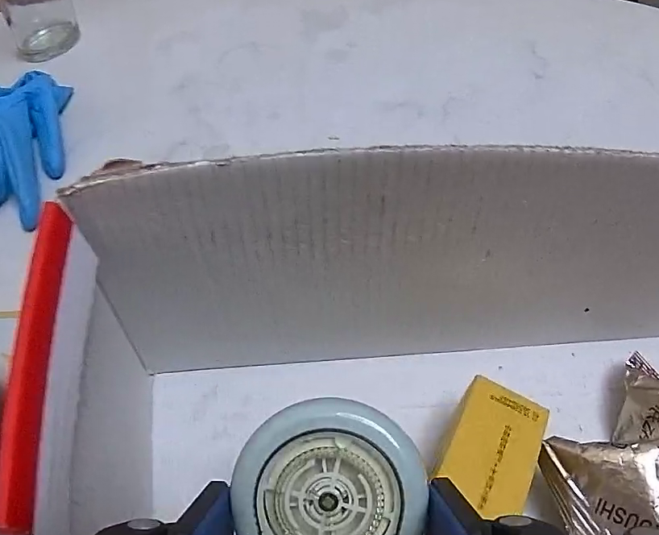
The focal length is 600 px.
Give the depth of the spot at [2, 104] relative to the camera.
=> It's roughly 29.7 cm from the lens.
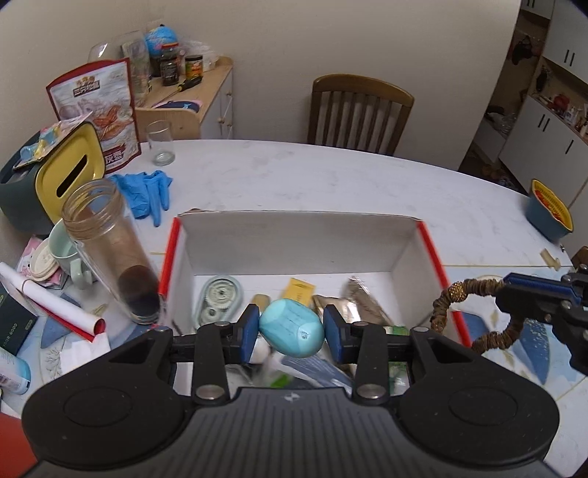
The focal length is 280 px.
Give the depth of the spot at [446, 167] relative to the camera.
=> It's roughly 136.1 cm from the lens.
